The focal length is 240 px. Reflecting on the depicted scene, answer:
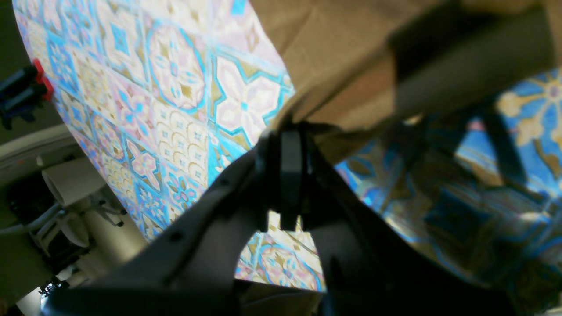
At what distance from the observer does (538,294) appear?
14.8 centimetres

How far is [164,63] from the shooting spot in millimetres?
243

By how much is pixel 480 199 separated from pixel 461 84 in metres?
0.08

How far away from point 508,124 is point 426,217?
0.252 feet

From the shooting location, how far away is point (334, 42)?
0.14m

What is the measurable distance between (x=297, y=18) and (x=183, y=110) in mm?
167

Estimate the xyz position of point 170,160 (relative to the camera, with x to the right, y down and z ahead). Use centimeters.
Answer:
(-15.8, 0.0, 32.4)

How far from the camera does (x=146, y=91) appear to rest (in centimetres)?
28.1

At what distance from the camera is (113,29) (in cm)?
26.4

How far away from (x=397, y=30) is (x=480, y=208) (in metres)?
0.12

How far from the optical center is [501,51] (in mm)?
101

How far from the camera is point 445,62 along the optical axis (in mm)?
110

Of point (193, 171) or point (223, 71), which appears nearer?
point (223, 71)

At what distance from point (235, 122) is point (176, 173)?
157mm

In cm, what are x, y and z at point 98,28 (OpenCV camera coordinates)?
(-22.3, -15.7, 28.0)

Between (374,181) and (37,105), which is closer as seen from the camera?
(374,181)

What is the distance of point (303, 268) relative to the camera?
26.7 centimetres

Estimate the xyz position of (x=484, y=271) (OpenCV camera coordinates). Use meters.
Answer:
(0.135, 0.076, 0.160)

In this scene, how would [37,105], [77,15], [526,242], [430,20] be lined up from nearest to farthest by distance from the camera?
[430,20] < [526,242] < [77,15] < [37,105]

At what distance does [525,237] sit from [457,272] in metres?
0.05

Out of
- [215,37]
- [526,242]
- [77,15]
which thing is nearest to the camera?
[526,242]

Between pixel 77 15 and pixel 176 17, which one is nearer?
pixel 176 17

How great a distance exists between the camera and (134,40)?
25.1 centimetres
